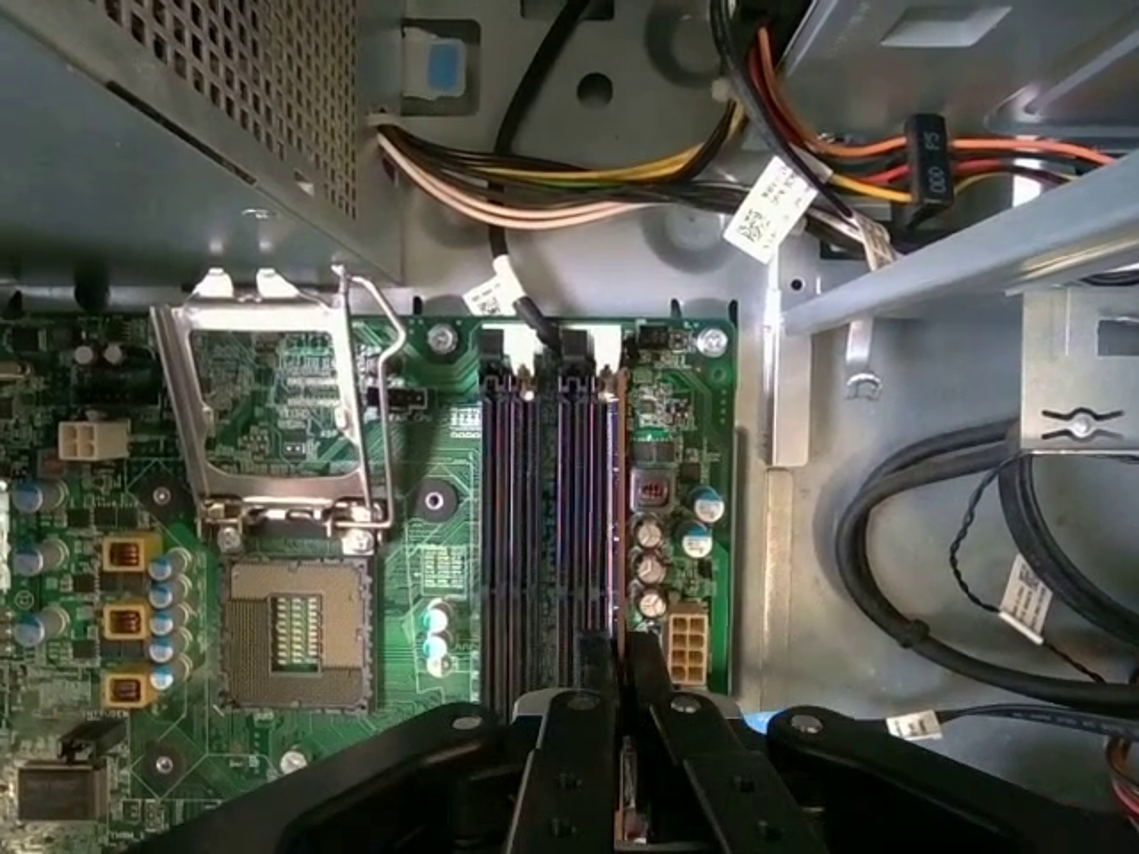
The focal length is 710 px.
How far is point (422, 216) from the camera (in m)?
0.195
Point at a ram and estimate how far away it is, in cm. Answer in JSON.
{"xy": [618, 516], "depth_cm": 17.8}
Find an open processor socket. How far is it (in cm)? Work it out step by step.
Location: (294, 623)
Edge pixels: (225, 634), (371, 634)
Size in the image = 371 - 225 = 146 px
Physical size: about 4.0 cm
Distance from the camera = focal length * physical size / size in the image = 710 * 4.0 / 146 = 19.5 cm
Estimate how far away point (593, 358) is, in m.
0.171
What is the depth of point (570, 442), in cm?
18.2
